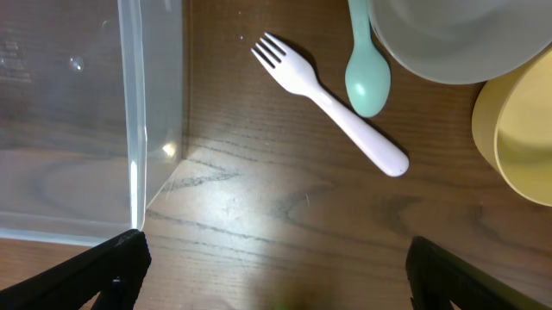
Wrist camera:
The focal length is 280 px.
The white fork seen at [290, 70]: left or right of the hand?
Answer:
That's right.
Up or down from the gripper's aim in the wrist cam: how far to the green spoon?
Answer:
I'd say 1.6 inches up.
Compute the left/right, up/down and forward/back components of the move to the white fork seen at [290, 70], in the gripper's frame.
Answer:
Go 0.5 inches right, 1.6 inches up and 5.7 inches forward.
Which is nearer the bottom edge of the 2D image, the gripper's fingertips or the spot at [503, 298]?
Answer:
The spot at [503, 298] is nearer the bottom of the 2D image than the gripper's fingertips.
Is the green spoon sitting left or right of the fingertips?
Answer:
Right for the green spoon.
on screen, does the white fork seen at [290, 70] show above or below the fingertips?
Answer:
The white fork seen at [290, 70] appears above the fingertips in the 2D image.
